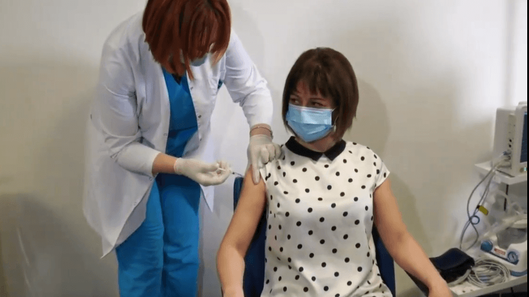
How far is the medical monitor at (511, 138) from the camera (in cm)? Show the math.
Edge pixels: (518, 103), (518, 174)
True size ~ 27.0 cm
Size in pixels = 174 - 103 = 71 px
Focal length ~ 510 px
Depth = focal length * true size / size in pixels = 510 * 27.0 / 71 = 193.9 cm
